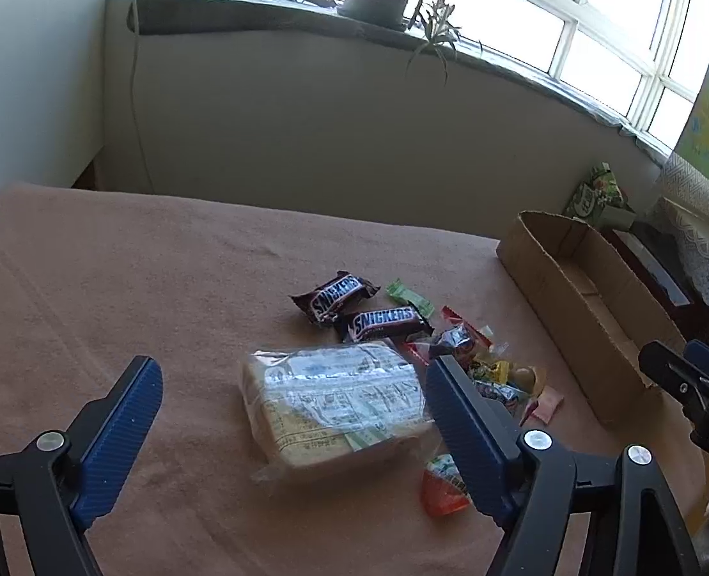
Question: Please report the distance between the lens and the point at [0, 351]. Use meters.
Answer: roughly 0.193 m

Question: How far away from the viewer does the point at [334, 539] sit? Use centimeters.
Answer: roughly 19.4 cm

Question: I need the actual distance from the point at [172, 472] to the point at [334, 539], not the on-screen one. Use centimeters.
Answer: roughly 10.1 cm

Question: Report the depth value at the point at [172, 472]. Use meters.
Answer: roughly 0.192 m

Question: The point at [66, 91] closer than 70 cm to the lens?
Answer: yes

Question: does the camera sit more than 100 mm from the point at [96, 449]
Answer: no

